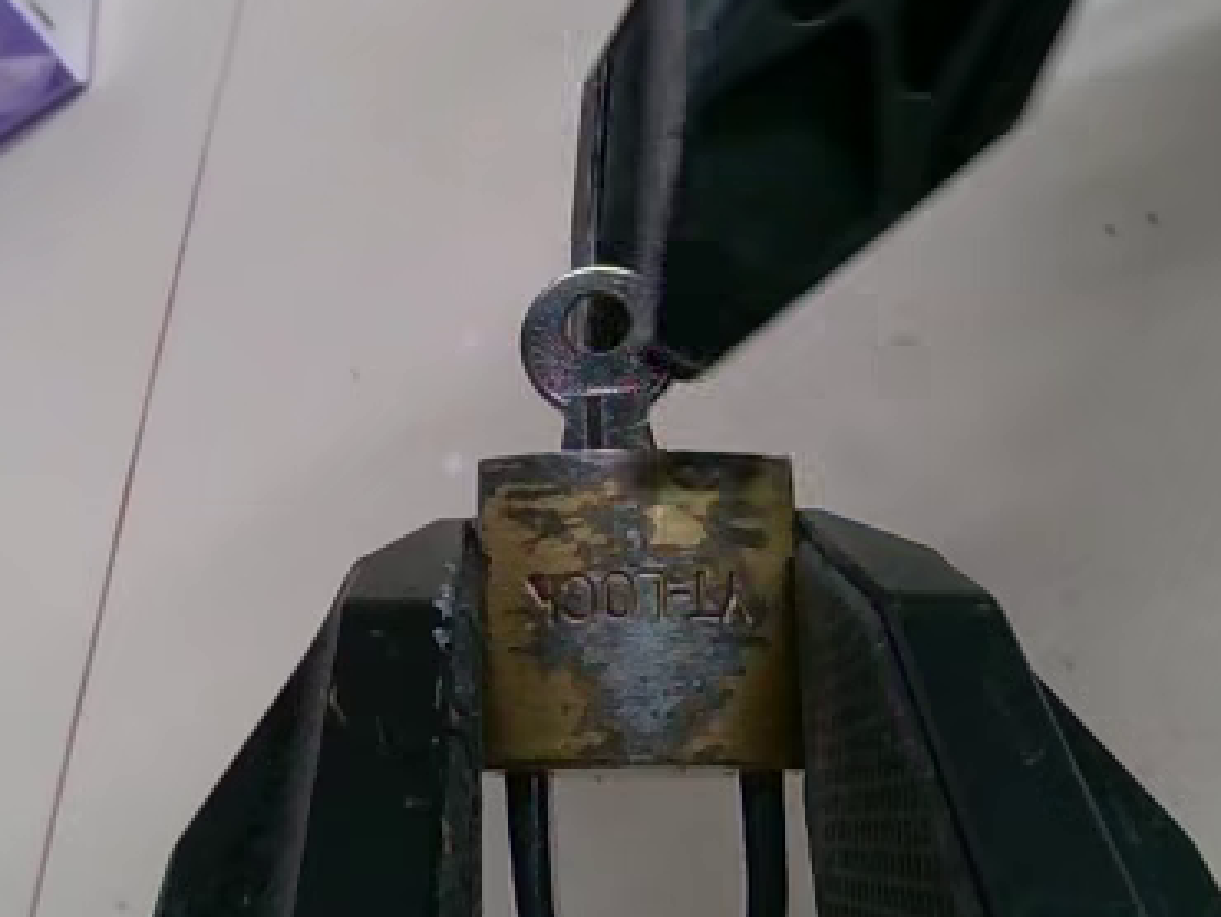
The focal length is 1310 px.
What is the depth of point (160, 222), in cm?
41.5
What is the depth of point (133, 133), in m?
0.46
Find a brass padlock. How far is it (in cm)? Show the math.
Pixel: (635, 565)
Opposite edges: (634, 449), (643, 762)
Size in pixels = √((643 - 634)² + (762 - 449)²) = 313 px
True size ≈ 2.3 cm
Depth = focal length · true size / size in pixels = 1310 · 2.3 / 313 = 9.6 cm
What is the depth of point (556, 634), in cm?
9.3
